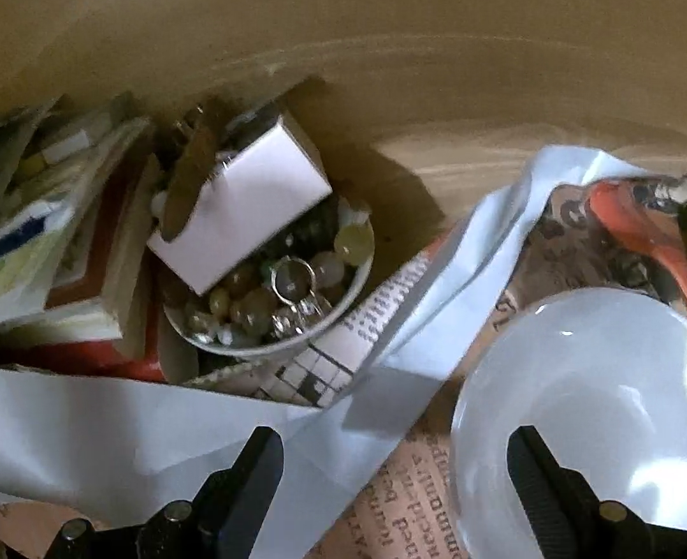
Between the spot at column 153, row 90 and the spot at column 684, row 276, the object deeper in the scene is the spot at column 684, row 276.
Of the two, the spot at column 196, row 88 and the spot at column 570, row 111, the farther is the spot at column 570, row 111.
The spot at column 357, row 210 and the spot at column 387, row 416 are 93 mm apart.
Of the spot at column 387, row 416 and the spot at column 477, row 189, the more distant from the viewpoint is the spot at column 477, row 189.
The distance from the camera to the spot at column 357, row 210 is 178 mm.
